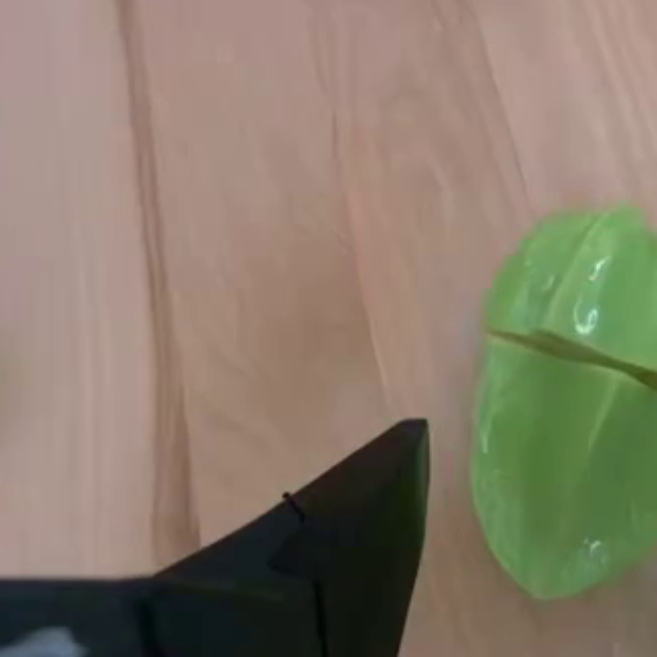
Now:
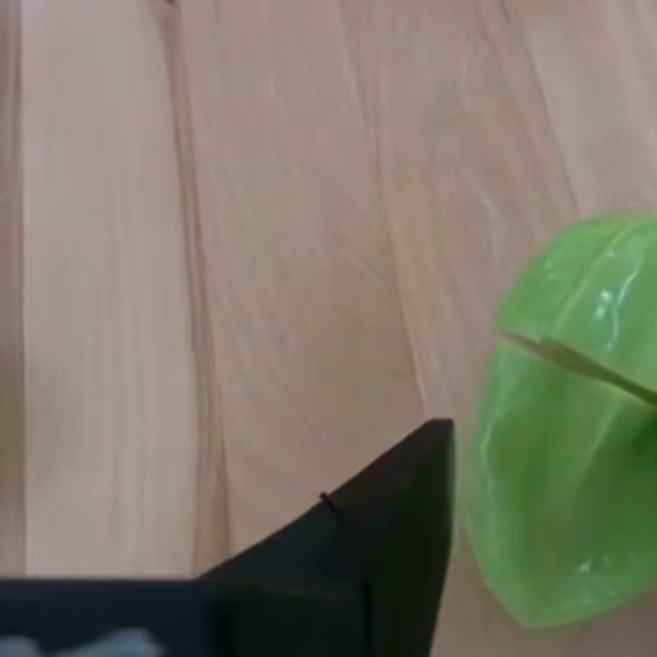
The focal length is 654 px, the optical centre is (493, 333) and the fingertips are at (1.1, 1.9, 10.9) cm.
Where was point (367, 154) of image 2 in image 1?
[324, 122]
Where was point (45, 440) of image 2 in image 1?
out of view
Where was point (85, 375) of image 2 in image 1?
[40, 334]
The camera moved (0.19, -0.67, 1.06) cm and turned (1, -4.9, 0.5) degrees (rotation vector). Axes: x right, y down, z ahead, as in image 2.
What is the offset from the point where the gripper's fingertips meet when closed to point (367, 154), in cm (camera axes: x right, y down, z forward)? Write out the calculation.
Same point in image 1: (324, 122)
Lens distortion: small
With the camera's turn undone = (324, 122) rotated by (-1, 4.9, -0.5) degrees = (382, 139)
Parallax in x = 382 − 367 = 15 px
Pixels from centre = 382 − 493 = -111 px
Depth = (focal length × move right − pixels from centre × move ahead) ÷ parallax = (654 × 0.19 − (-111) × 1.06) ÷ 15 = (124.26 − (-117.66)) ÷ 15 = 241.92 ÷ 15 = 16.1 cm
Right of the camera = (x − centre x) × depth ÷ focal length = (367 − 493) × 16.1 ÷ 654 = -3.1 cm
Down from the camera = (y − centre y) × depth ÷ focal length = (154 − 333) × 16.1 ÷ 654 = -4.4 cm
Offset = (right, down, depth) − fingertips = (-3.1, -4.4, 16.1) − (1.1, 1.9, 10.9) = (-4.2, -6.3, 5.2) cm
Between the fingers? no
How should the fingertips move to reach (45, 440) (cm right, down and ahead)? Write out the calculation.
Same point in image 1: out of view, so can't triangulate
Depth ≈ 15.1 cm
Right of the camera ≈ -10.5 cm
Down from the camera ≈ 2.5 cm
Offset = (right, down, depth) − fingertips = (-10.5, 2.5, 15.1) − (1.1, 1.9, 10.9) = (-11.6, 0.6, 4.2) cm
Between the fingers? no
